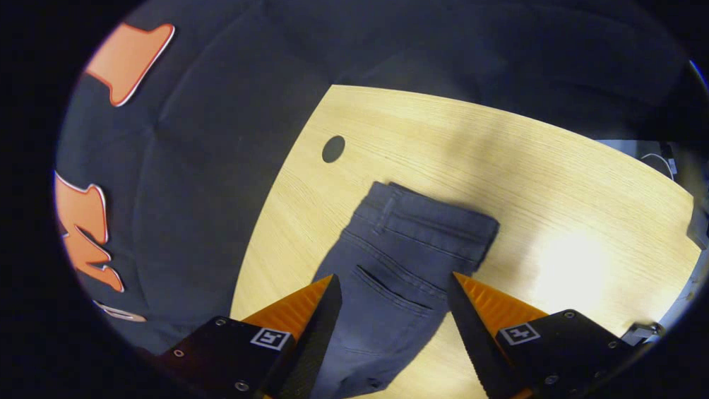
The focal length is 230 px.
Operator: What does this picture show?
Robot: A gripper with black and orange fingers is held over a folded pair of dark jeans on a light wooden table, with dark fabric bearing orange letters around it.
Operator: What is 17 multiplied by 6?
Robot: 17 multiplied by 6 is 102.
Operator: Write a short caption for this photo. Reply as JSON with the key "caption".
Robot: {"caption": "Gripper fingers over folded dark jeans on a wooden table"}
Operator: Need to know the nearer one: pixel 233,58 or pixel 503,203. Answer in a sentence.
Robot: In the depth comparison of pixel 233,58 and pixel 503,203, the closer one is pixel 503,203.
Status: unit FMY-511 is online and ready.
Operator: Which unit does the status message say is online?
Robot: The unit that is online is FMY-511.
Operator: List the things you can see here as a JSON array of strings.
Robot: ["folded dark jeans", "light wooden table", "black and orange gripper fingers", "dark fabric with orange lettering", "round dark hole in the table"]
Operator: Between the jeans at 398,265 and the worktop at 568,207, which is at greater depth? Answer in a sentence.
Robot: Of the jeans at 398,265 and the worktop at 568,207, the more remote from the camera is the jeans.
